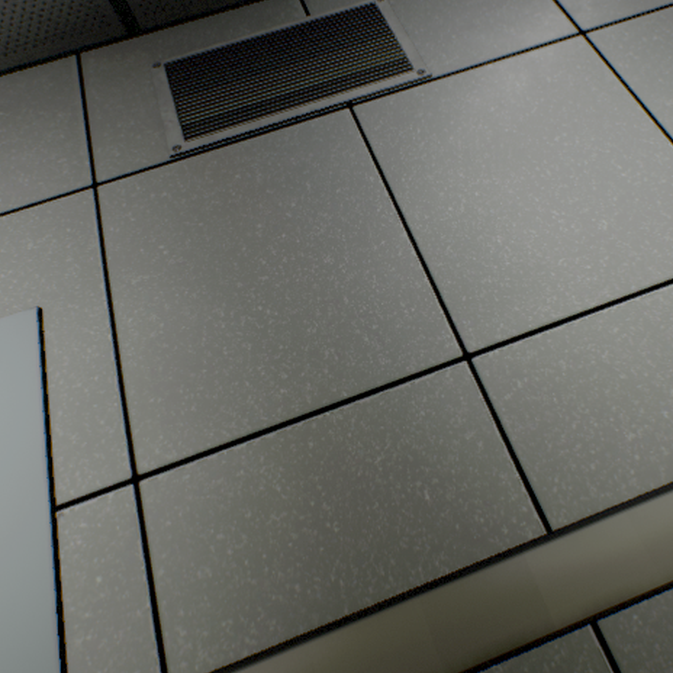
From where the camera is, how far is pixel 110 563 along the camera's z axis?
119 centimetres

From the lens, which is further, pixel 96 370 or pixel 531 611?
pixel 96 370

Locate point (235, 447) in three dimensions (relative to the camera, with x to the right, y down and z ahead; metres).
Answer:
(-0.25, 0.28, 1.24)

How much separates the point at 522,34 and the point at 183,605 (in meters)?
2.11

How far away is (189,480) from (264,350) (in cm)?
38

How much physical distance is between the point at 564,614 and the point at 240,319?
1066 millimetres

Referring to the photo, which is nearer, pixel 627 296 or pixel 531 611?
pixel 531 611

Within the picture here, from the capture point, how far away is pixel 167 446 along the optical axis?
1.27m

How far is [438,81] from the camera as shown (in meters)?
1.60

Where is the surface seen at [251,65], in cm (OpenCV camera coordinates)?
(-31, -102, 173)

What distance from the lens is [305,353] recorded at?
1309 mm

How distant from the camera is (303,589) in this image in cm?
111

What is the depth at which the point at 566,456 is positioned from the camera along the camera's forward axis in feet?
3.68

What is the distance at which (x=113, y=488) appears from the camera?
1252 millimetres

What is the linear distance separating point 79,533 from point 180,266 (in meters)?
0.75

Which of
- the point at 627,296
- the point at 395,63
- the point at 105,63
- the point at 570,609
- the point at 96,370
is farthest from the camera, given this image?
the point at 105,63

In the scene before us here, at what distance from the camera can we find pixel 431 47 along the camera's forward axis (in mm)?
1669

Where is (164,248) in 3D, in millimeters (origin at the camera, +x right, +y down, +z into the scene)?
(-534, -280, 1495)

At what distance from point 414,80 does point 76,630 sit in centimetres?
187

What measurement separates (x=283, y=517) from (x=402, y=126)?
4.18 feet

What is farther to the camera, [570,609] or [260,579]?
[260,579]

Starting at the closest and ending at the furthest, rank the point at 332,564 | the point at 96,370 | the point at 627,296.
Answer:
the point at 332,564
the point at 627,296
the point at 96,370

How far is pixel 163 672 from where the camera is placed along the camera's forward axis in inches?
43.1
